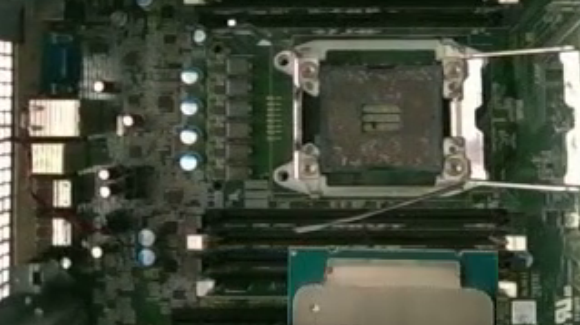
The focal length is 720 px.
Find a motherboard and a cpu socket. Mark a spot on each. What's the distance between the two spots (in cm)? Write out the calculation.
Motherboard: pixel (282, 91), depth ≈ 35.1 cm
Cpu socket: pixel (382, 108), depth ≈ 34.9 cm
Difference in the image plane ≈ 4.9 cm
Depth difference = 35.1 − 34.9 = 0.2 cm
Total distance = √(difference in the image plane² + depth difference²) = √(4.9² + 0.2²) = 4.9 cm
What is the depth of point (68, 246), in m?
0.344
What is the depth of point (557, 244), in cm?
34.7
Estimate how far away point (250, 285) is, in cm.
34.2
